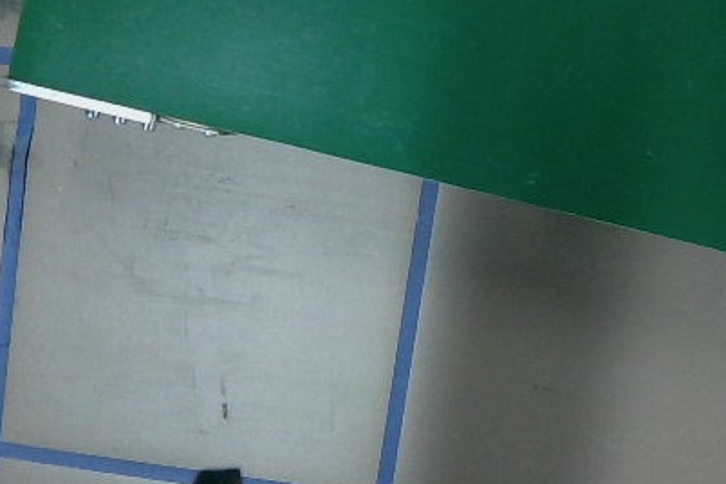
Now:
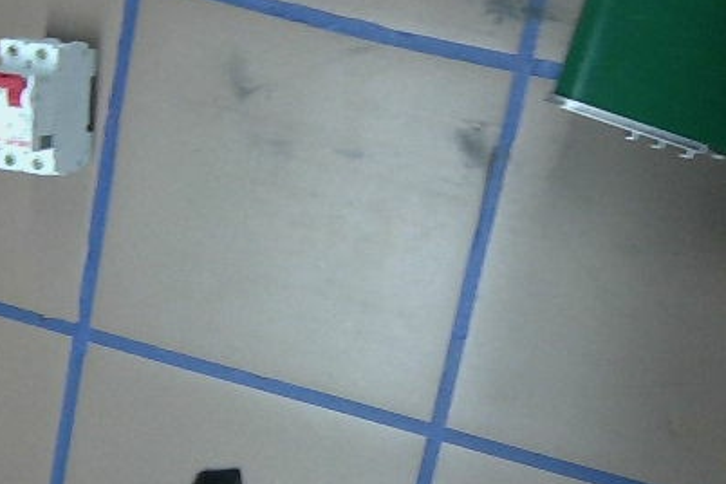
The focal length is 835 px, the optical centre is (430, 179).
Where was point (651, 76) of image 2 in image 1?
[96, 53]
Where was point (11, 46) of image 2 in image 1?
out of view
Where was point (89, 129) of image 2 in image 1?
out of view
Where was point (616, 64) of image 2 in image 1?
[60, 43]
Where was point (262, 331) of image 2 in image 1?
out of view
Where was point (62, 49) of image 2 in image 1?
out of view
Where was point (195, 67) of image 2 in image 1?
out of view
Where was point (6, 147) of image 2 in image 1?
out of view
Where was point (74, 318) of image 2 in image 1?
out of view
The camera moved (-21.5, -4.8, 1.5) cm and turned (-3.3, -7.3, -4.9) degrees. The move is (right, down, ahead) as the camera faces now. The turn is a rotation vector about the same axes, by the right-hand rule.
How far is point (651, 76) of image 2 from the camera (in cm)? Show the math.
In image 1: (96, 53)
Lens distortion: small
Without the rotation = (96, 53) rotated by (3.3, 7.3, 4.9) degrees = (224, -13)
Parallax in x = 224 - 651 = -427 px
Pixels from centre = 224 - 430 = -206 px
Depth = (focal length · move right - pixels from centre · move ahead) / parallax = (835 · (-21.5) - (-206) · 1.5) / (-427) = (-17952.5 - (-309)) / (-427) = -17643.5 / (-427) = 41.3 cm
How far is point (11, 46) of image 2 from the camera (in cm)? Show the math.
In image 1: out of view, so can't triangulate
Depth ≈ 47.7 cm
